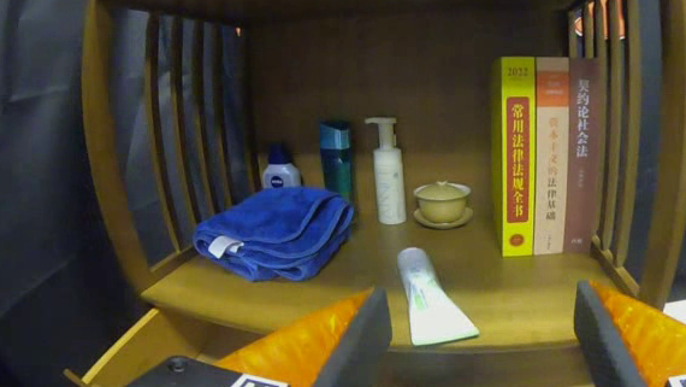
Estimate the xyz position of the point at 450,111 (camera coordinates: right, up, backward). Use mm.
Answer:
(173, 154, -615)

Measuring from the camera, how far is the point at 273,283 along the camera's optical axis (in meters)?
0.497

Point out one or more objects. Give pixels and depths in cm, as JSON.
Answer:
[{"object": "small lidded cup", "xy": [442, 201], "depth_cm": 58.0}, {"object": "white tube", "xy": [430, 297], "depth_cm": 37.4}, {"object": "white pump bottle", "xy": [388, 170], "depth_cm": 63.7}, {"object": "small white jar", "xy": [281, 169], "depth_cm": 70.5}, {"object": "folded blue towel", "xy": [275, 233], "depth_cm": 51.6}, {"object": "teal bottle", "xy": [336, 157], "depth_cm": 65.0}]

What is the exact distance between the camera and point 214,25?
59.1 cm

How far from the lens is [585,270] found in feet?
1.318

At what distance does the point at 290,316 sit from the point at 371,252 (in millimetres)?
186

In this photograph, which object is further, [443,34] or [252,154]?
[252,154]

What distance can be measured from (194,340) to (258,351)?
0.487m

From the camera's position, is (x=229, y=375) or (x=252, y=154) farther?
(x=252, y=154)

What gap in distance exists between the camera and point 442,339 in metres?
0.335

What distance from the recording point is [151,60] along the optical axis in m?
0.499

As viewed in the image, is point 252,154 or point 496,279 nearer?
point 496,279

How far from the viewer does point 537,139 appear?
1.373ft

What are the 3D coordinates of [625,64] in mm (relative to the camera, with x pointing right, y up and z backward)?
(284, 151, -308)

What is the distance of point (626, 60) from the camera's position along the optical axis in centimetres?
30.4

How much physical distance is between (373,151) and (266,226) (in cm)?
23.5

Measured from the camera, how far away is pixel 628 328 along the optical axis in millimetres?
92

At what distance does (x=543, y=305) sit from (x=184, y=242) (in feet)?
1.655
